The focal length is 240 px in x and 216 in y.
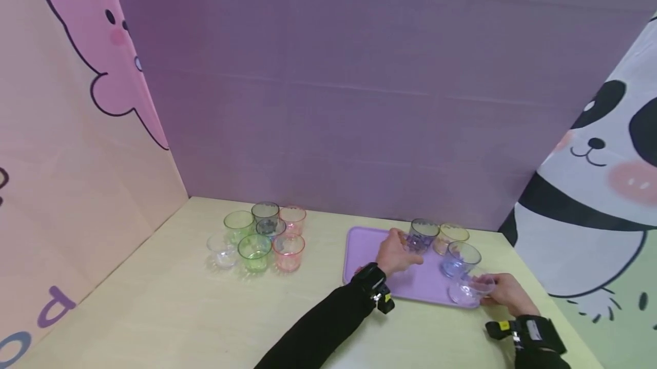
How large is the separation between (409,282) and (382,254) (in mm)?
140

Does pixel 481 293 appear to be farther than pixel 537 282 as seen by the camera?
No

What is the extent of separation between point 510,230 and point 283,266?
67.9 cm

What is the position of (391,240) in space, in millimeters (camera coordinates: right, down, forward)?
(145, 135, 552)

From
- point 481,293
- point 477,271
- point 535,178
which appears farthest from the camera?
point 535,178

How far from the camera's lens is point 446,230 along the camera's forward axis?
0.652 m

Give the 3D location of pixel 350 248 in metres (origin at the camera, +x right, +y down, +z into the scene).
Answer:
(0.059, 0.181, 0.638)

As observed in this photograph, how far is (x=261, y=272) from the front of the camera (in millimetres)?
570

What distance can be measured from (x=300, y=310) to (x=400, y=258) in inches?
9.37

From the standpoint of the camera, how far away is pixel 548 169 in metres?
0.614

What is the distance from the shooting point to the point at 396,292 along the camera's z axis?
551 millimetres

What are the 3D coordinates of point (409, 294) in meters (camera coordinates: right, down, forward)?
(0.185, 0.272, 0.552)

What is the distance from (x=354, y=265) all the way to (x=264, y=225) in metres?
0.250

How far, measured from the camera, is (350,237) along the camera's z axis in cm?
67.4

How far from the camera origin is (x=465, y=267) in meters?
0.564

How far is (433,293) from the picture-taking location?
0.561 m

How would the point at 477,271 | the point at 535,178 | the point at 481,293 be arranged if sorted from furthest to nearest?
the point at 535,178
the point at 477,271
the point at 481,293

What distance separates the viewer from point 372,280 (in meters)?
0.450

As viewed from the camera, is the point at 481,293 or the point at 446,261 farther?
the point at 446,261

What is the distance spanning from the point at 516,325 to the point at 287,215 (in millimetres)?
531

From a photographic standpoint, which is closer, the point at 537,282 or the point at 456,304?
the point at 456,304

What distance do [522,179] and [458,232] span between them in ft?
0.868

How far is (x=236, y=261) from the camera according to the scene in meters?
0.582
